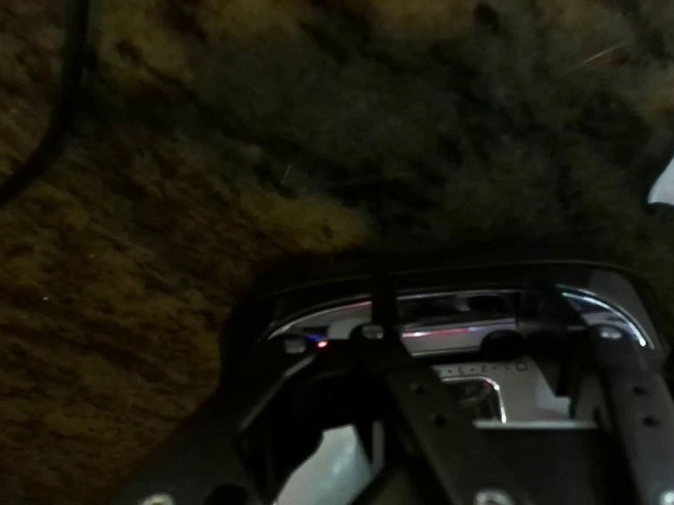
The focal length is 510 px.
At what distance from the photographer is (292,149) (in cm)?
18.3

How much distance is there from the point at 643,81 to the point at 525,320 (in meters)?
0.086

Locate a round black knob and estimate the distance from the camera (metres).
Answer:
(502,342), 0.172 metres

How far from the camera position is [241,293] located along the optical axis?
0.230 meters

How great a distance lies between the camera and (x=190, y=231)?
0.687 feet

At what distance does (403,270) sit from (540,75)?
80 millimetres

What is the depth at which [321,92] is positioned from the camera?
16.8cm

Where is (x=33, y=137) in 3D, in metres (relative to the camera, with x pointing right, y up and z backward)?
(-0.105, 0.040, -0.184)

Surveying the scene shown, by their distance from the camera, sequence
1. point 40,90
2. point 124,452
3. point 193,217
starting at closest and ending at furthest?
point 40,90 → point 193,217 → point 124,452

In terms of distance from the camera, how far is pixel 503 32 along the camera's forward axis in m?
0.153

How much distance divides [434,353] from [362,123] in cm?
8.2

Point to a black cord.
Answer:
[41, 151]

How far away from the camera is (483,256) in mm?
190

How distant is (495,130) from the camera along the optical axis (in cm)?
17.5

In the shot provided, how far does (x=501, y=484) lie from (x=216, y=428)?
50mm

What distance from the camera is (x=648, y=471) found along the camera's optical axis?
0.239 feet

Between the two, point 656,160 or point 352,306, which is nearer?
point 352,306

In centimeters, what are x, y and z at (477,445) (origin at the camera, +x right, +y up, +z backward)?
(2.2, -3.0, -7.9)

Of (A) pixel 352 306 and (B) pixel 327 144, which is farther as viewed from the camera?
(B) pixel 327 144
